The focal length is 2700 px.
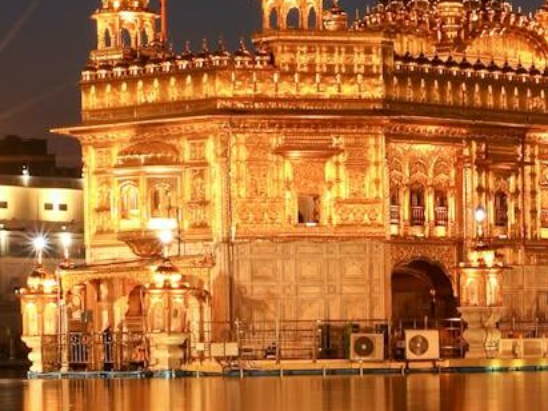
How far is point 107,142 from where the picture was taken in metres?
66.7

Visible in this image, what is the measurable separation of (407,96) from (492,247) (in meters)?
4.23

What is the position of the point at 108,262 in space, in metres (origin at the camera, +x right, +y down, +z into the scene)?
(-3.98, 1.37, 65.43)

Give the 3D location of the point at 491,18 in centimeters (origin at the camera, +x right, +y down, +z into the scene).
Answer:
(575, -496, 7138)

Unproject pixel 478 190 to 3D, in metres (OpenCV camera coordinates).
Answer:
(5.10, -0.38, 67.41)

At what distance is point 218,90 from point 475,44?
9780mm

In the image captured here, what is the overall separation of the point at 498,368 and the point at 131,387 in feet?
38.9

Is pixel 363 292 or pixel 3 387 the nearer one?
pixel 3 387

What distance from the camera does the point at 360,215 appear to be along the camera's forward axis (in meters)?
64.2

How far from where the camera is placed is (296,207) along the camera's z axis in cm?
6416

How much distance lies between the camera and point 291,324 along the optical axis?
6387cm

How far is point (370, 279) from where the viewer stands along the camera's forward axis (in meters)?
64.2

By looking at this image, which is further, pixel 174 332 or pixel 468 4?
pixel 468 4

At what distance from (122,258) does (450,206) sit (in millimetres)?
8219

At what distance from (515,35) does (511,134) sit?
4414mm

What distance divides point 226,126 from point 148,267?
12.5ft

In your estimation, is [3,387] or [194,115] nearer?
[3,387]

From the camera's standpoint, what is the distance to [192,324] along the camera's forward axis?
62645 millimetres

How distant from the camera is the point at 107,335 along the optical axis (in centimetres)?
6251

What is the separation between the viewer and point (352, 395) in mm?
42939

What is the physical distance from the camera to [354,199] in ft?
211
